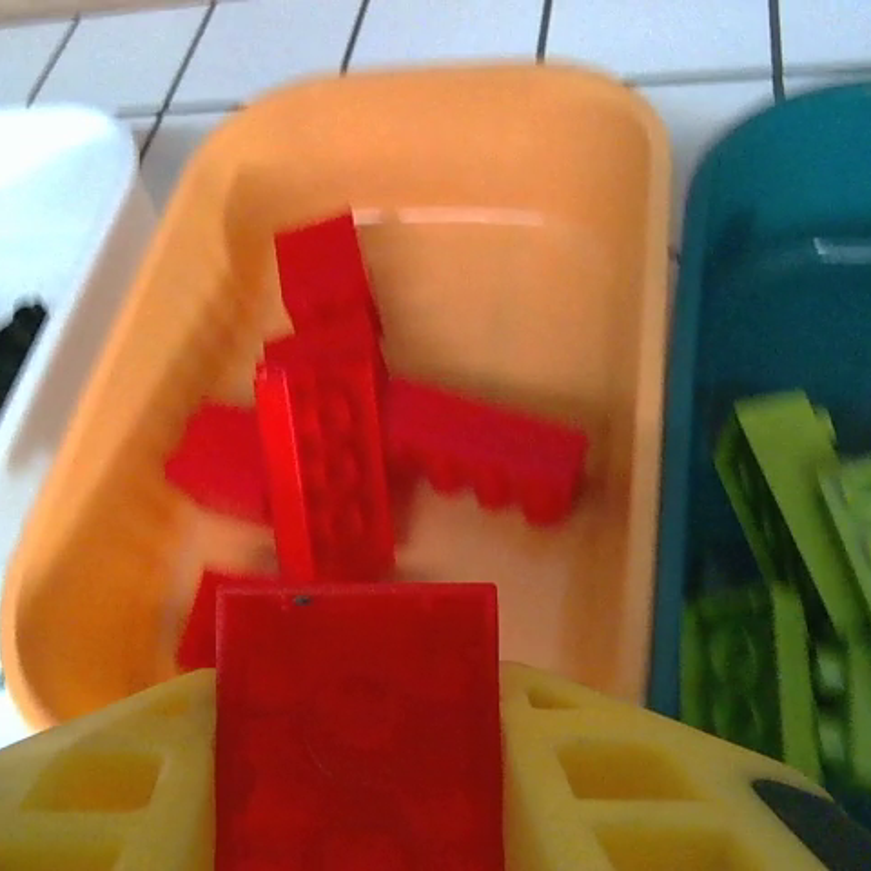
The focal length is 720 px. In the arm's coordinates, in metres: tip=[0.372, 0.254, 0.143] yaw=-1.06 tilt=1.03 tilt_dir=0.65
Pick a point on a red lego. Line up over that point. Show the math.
Red lego: pixel (358, 672)
Where the gripper would land: (354, 707)
Error right in the image ≈ 0.007 m
Error up in the image ≈ -0.002 m
Image right, in the arm's axes = (cos(yaw), sin(yaw)) = (cos(-1.06), sin(-1.06)) = (0.489, -0.872)
Image up, in the arm's axes = (-sin(yaw), cos(yaw)) = (0.872, 0.489)
Move = error right × image right + error up × image up = 0.007 × (0.489, -0.872) + (-0.002) × (0.872, 0.489) = (0.002, -0.007) m
Goal = tip + move = (0.372, 0.254) + (0.002, -0.007) = (0.374, 0.247) m
Length of the move = √(0.002² + (-0.007)²) = 0.007 m
Lined up before moving (within 0.02 m)? 0.007 < 0.02, so yes
